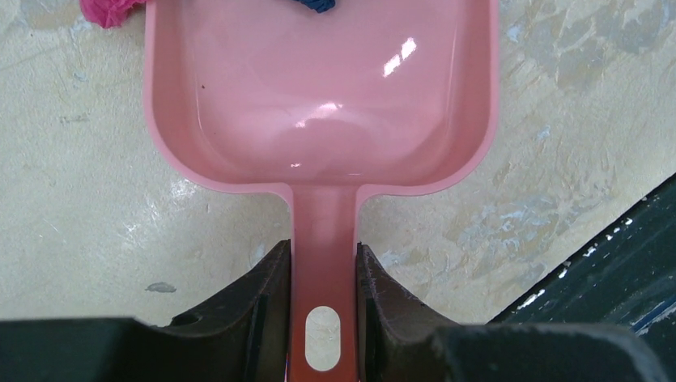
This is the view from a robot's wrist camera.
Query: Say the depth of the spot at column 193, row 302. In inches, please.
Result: ~7.2 in
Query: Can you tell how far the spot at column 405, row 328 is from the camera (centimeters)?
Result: ~6.7 cm
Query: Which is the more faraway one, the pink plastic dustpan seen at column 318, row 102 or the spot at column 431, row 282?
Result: the spot at column 431, row 282
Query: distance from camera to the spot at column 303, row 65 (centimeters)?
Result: ~16.4 cm
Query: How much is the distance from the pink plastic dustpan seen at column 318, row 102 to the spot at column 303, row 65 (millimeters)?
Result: ~19 mm
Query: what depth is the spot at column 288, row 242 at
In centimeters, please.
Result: ~14.1 cm
